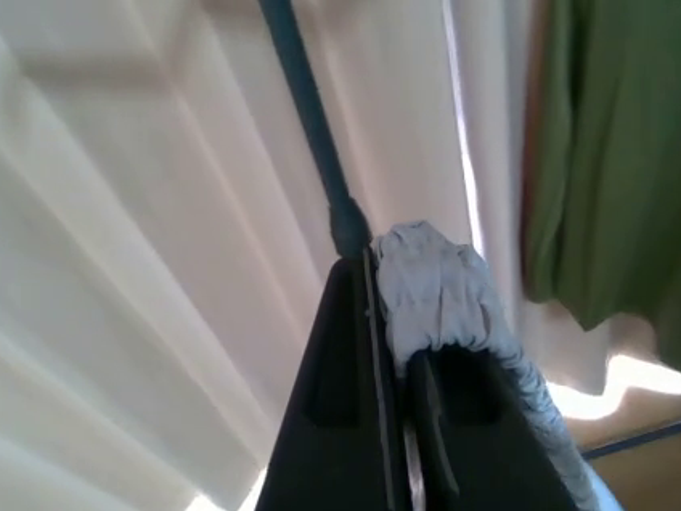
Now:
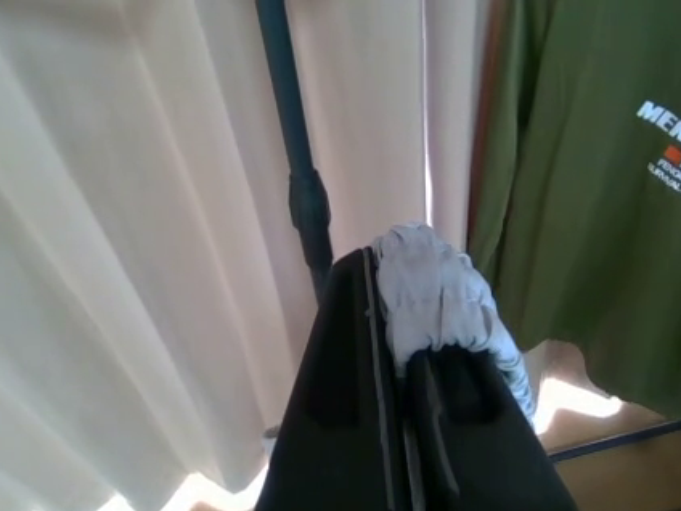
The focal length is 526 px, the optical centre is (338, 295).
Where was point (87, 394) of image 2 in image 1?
[162, 403]
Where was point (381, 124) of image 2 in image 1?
[417, 127]
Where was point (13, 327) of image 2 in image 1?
[90, 349]
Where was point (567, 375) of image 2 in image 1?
[637, 351]
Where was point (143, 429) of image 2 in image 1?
[217, 432]
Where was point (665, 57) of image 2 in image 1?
out of view
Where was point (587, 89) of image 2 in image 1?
[630, 71]
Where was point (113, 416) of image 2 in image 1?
[188, 422]
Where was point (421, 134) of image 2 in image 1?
[458, 133]
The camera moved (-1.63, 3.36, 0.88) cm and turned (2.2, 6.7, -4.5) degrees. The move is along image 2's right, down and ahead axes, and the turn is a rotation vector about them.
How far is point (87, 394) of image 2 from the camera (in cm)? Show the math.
Same point in image 1: (162, 403)
Lens distortion: small
Without the rotation = (162, 403) rotated by (-2.2, -6.7, 4.5) degrees = (79, 413)
Shift in y = 413 - 394 = 19 px
Pixels from centre = 413 - 295 = 118 px
Depth = (focal length · move down - pixels from centre · move ahead) / shift = (526 · 3.36 - 118 · 0.88) / 19 = (1767.36 - 103.84) / 19 = 1663.52 / 19 = 87.6 cm
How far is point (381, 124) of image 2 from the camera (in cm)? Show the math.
Same point in image 1: (417, 127)
Lens distortion: small
Without the rotation = (417, 127) rotated by (-2.2, -6.7, 4.5) degrees = (366, 155)
Shift in y = 155 - 124 = 31 px
Pixels from centre = 155 - 295 = -140 px
Depth = (focal length · move down - pixels from centre · move ahead) / shift = (526 · 3.36 - (-140) · 0.88) / 31 = (1767.36 - (-123.2)) / 31 = 1890.56 / 31 = 61.0 cm
